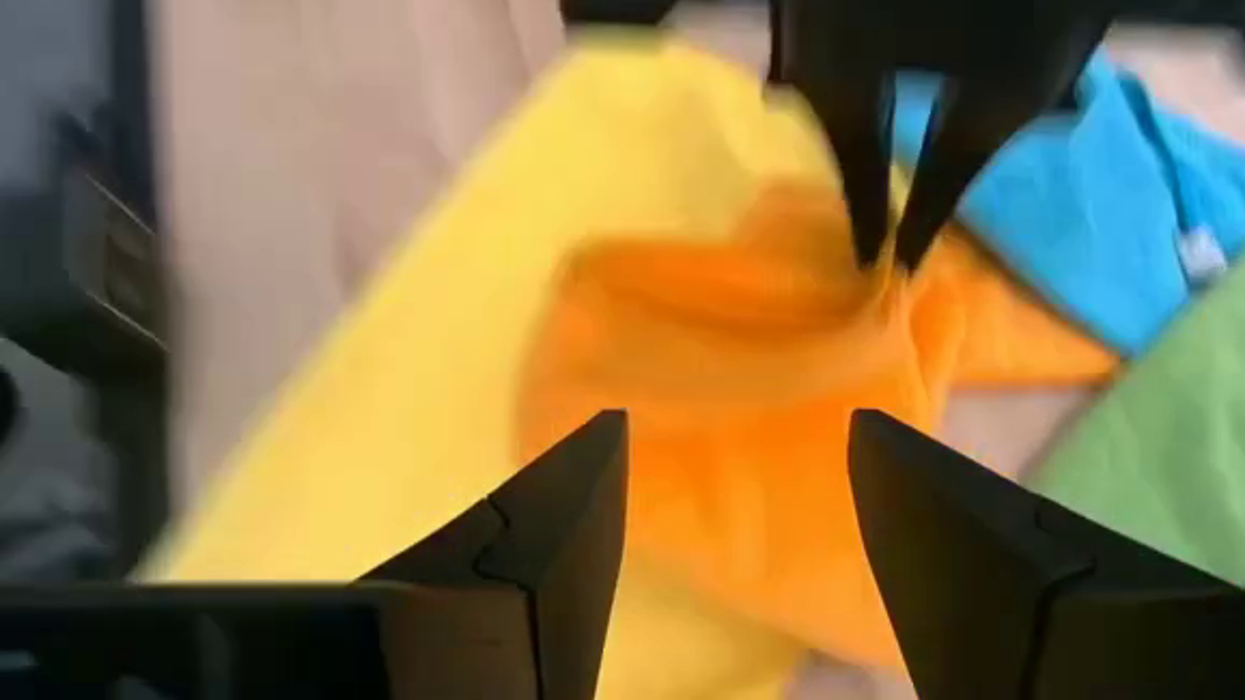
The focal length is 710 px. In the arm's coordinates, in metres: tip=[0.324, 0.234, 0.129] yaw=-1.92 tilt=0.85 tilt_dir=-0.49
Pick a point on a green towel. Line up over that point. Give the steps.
Green towel: at (1218, 462)
Spot straight below the gripper: (657, 565)
Gap right in the picture ≈ 0.233 m
Gap up in the picture ≈ 0.045 m
Picture right, in the arm's axes = (cos(yaw), sin(yaw)) = (cos(-1.92), sin(-1.92)) = (-0.342, -0.940)
Picture up, in the arm's axes = (-sin(yaw), cos(yaw)) = (0.940, -0.342)
Move = gap right * picture right + gap up * picture up = 0.233 * (-0.342, -0.940) + 0.045 * (0.940, -0.342) = (-0.037, -0.234) m
Target = tip + move = (0.324, 0.234) + (-0.037, -0.234) = (0.287, 0.000) m
Length of the move = sqrt((-0.037)^2 + (-0.234)^2) = 0.237 m
Already lined up (within 0.02 m)? 0.237 >= 0.02, so no
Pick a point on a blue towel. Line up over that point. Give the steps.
Blue towel: at (1112, 179)
Spot straight below the gripper: (657, 565)
Gap right in the picture ≈ 0.212 m
Gap up in the picture ≈ 0.177 m
Picture right, in the arm's axes = (cos(yaw), sin(yaw)) = (cos(-1.92), sin(-1.92)) = (-0.342, -0.940)
Picture up, in the arm's axes = (-sin(yaw), cos(yaw)) = (0.940, -0.342)
Move = gap right * picture right + gap up * picture up = 0.212 * (-0.342, -0.940) + 0.177 * (0.940, -0.342) = (0.094, -0.260) m
Target = tip + move = (0.324, 0.234) + (0.094, -0.260) = (0.418, -0.026) m
Length of the move = sqrt(0.094^2 + (-0.260)^2) = 0.276 m
Already lined up (within 0.02 m)? 0.276 >= 0.02, so no
